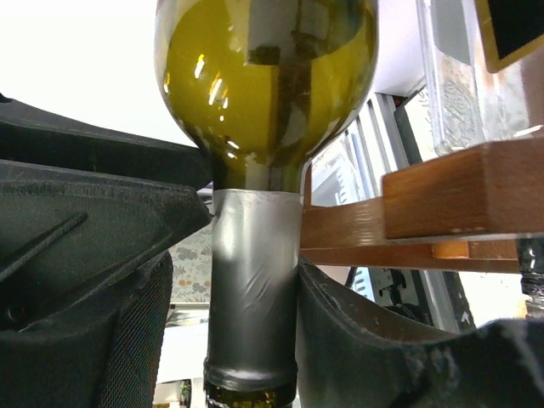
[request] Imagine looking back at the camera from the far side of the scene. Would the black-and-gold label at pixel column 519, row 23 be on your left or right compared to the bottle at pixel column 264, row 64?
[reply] left
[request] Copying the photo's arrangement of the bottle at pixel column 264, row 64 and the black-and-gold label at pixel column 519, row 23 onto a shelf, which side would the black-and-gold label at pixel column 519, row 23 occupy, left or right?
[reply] right
